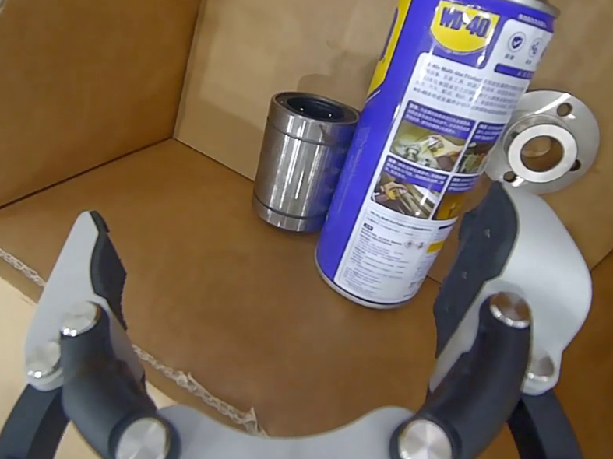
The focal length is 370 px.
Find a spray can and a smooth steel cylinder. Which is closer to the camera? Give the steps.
Spray can: pixel (470, 30), depth: about 13.1 cm
Smooth steel cylinder: pixel (308, 130), depth: about 18.7 cm
Depths: 13.1 < 18.7
Closer: spray can
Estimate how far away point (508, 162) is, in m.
0.187
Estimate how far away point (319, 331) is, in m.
0.185
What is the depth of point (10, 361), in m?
0.156
